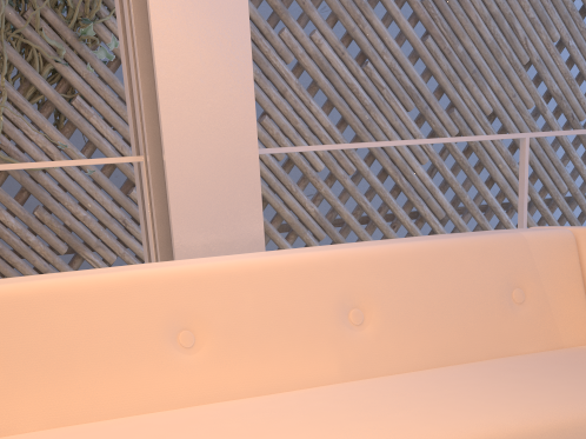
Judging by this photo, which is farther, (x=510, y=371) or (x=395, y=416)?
(x=510, y=371)

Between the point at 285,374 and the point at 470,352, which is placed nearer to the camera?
the point at 285,374

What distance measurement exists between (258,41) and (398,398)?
252cm

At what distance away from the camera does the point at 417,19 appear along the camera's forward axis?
12.6ft

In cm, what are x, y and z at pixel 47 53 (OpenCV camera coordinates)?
(-69, -43, 308)

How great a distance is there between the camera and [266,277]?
120cm

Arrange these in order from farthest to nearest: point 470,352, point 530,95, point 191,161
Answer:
point 530,95
point 191,161
point 470,352

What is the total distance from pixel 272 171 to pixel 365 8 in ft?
1.98

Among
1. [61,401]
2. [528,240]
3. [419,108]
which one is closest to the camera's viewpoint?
[61,401]

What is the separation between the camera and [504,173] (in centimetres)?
399

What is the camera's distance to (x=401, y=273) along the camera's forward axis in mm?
1275

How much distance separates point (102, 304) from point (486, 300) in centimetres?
50

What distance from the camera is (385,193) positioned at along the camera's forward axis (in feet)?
12.1

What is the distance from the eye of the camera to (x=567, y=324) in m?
1.35

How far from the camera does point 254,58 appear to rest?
11.3 feet

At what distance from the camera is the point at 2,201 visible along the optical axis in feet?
9.81

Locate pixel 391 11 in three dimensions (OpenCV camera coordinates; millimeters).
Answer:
(324, -634, 3705)

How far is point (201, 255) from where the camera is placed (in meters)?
1.56

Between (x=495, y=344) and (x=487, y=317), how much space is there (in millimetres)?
36

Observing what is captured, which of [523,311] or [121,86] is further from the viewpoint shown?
[121,86]

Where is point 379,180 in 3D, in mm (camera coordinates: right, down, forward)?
(302, -117, 3685)

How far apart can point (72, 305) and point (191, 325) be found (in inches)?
5.4

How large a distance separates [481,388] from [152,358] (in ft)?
1.21
